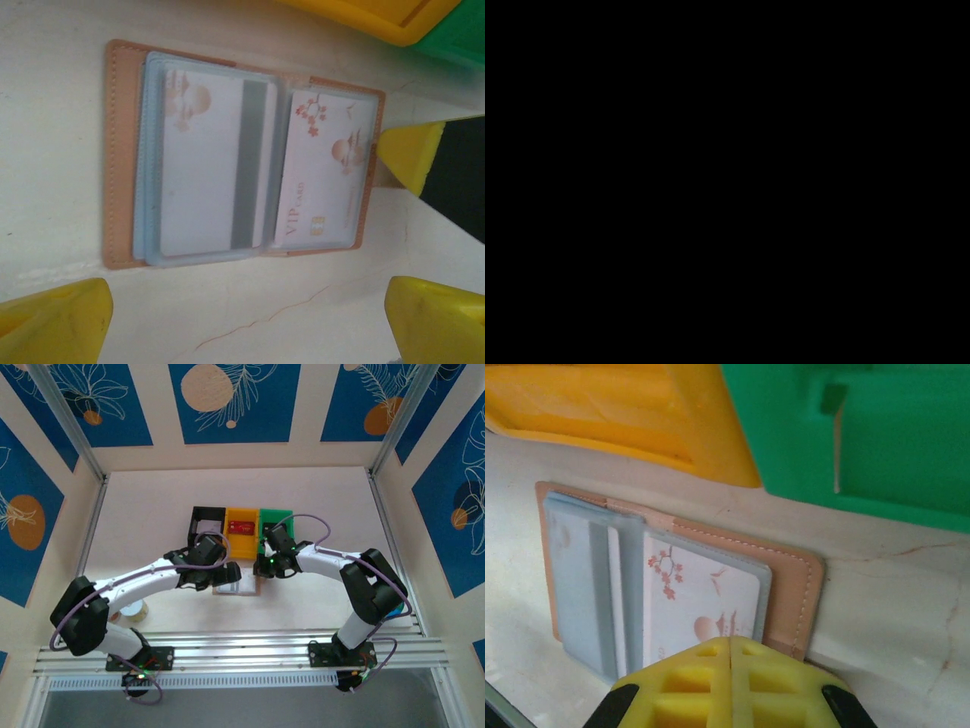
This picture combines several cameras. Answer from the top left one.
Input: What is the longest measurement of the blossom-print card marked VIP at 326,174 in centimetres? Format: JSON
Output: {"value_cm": 9.2}
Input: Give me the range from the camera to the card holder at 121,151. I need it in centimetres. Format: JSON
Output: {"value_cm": 13.3}
